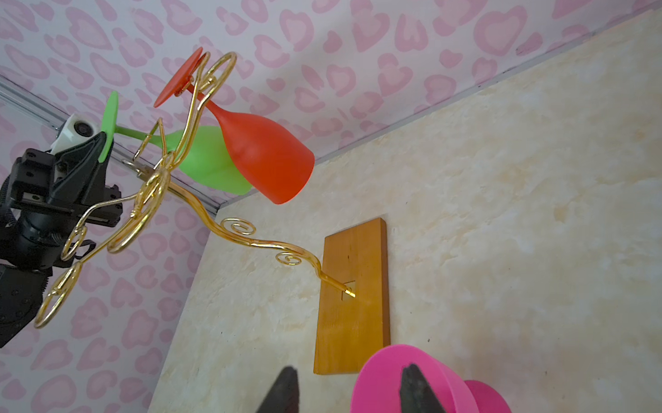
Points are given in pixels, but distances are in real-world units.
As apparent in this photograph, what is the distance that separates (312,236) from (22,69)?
0.707 meters

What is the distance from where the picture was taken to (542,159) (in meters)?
0.379

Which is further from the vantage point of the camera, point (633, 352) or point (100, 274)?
point (100, 274)

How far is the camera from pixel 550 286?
313mm

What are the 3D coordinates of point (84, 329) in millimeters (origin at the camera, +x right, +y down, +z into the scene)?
(-578, 274, 740)

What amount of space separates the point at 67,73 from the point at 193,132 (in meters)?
0.664

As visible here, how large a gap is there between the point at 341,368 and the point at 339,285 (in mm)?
104

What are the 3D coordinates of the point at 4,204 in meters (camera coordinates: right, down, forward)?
(-0.377, -0.002, 0.370)

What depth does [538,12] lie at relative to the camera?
427 millimetres

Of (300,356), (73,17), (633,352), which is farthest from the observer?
(73,17)

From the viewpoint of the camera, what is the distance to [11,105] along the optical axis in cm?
72.7

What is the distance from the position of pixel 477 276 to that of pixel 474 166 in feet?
0.523

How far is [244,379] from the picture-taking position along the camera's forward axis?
0.555m

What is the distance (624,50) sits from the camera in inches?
14.72

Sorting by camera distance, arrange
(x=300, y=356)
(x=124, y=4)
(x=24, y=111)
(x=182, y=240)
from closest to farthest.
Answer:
(x=300, y=356), (x=124, y=4), (x=24, y=111), (x=182, y=240)

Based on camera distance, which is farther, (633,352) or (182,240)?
(182,240)

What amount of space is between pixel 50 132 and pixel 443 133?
910mm

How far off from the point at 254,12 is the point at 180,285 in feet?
2.423

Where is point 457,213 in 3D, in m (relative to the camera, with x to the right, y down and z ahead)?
(0.182, 0.010, 0.425)

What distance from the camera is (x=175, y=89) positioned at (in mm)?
303

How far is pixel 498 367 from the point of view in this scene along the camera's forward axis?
0.312 meters

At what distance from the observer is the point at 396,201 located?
1.671ft

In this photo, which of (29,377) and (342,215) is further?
(29,377)
